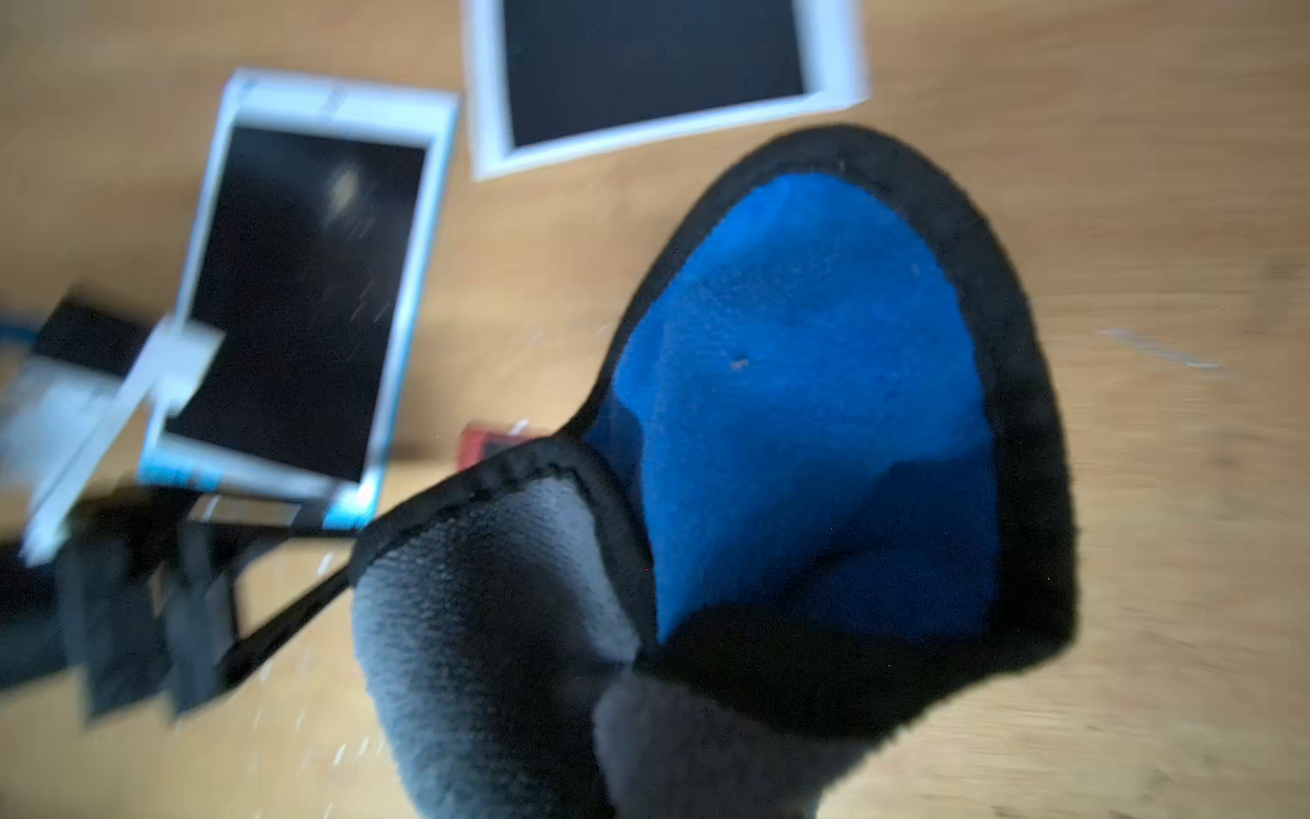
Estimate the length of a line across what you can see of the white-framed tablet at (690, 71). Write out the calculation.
Actual size ≈ 26.5 cm
Edges: (466, 91), (866, 57)
Apparent size = √((866 - 466)² + (91 - 57)²) = 401 px
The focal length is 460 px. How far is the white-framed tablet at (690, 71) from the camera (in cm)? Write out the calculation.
Depth = focal length · actual size / apparent size = 460 · 26.5 / 401 = 30.4 cm
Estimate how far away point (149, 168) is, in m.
0.35
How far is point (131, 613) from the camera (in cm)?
17.0
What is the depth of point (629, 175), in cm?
30.1
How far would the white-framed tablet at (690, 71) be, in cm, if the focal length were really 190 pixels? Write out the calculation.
Depth = focal length · actual size / apparent size = 190 · 26.5 / 401 = 12.6 cm
